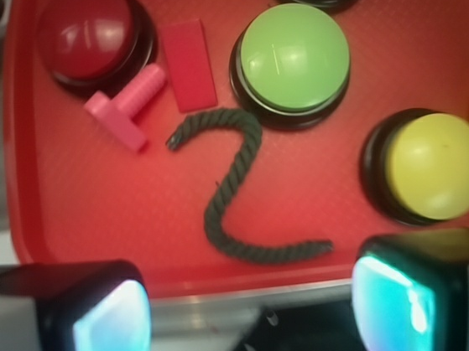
Q: Given that the green button at (295, 56) won't move, must the red tray at (90, 200) go left or right to reach it?
A: right
Q: Does the red tray at (90, 200) need to move down or up in the image so that it reaches the green button at (295, 56)?
A: up
Q: Estimate the width of the green button at (295, 56): is it above 16 centimetres? True or false?
A: false
